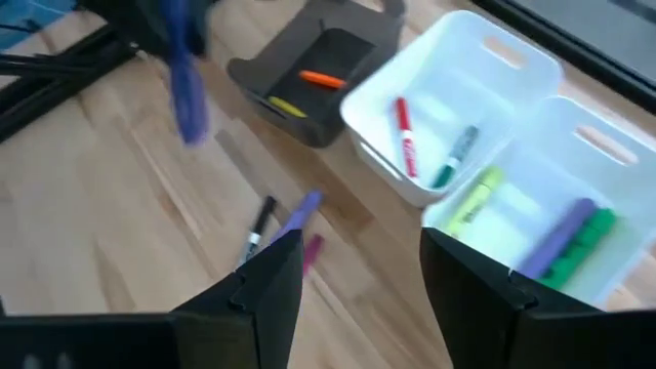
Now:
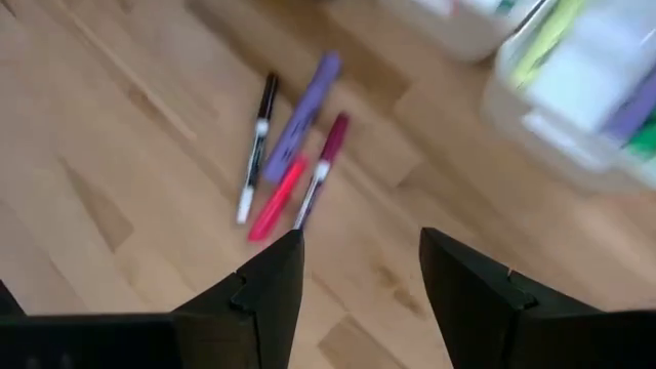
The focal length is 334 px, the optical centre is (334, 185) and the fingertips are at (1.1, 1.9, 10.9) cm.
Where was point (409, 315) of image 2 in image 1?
out of view
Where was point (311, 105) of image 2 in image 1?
[294, 227]
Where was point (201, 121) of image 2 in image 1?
[209, 226]
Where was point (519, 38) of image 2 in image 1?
[443, 205]
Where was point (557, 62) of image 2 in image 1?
[480, 221]
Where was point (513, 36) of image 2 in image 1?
[439, 202]
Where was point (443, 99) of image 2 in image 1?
[396, 234]
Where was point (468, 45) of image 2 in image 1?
[414, 199]
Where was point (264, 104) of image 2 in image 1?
[260, 220]
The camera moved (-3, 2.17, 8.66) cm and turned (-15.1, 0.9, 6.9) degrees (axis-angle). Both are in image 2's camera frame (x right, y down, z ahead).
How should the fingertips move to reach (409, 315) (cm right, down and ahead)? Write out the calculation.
Match in image 1: out of view, so can't triangulate
Depth by eye ≈ 26.5 cm
Right of the camera = (x − centre x) × depth ÷ focal length = (409 − 334) × 26.5 ÷ 334 = 6.0 cm
Down from the camera = (y − centre y) × depth ÷ focal length = (315 − 185) × 26.5 ÷ 334 = 10.3 cm
From the fingertips = (right, down, depth) − fingertips = (6.0, 10.3, 26.5) − (1.1, 1.9, 10.9) = (4.9, 8.4, 15.6) cm
Would the fingertips close on that exact spot? no
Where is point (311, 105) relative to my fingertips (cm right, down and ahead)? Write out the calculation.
Match in image 1: (294, 227)
Lens distortion: small
Without the rotation = (294, 227) rotated by (15.1, -0.9, -6.9) degrees = (289, 144)
Shift in y = 144 − 105 = 39 px
Pixels from centre = 144 − 185 = -41 px
Depth = (focal length × move down − pixels from centre × move ahead) ÷ shift = (334 × 2.17 − (-41) × 8.66) ÷ 39 = (724.78 − (-355.06)) ÷ 39 = 1079.84 ÷ 39 = 27.7 cm
Right of the camera = (x − centre x) × depth ÷ focal length = (311 − 334) × 27.7 ÷ 334 = -1.9 cm
Down from the camera = (y − centre y) × depth ÷ focal length = (105 − 185) × 27.7 ÷ 334 = -6.6 cm
From the fingertips = (right, down, depth) − fingertips = (-1.9, -6.6, 27.7) − (1.1, 1.9, 10.9) = (-3.0, -8.5, 16.8) cm
Would the fingertips close on that exact spot? no
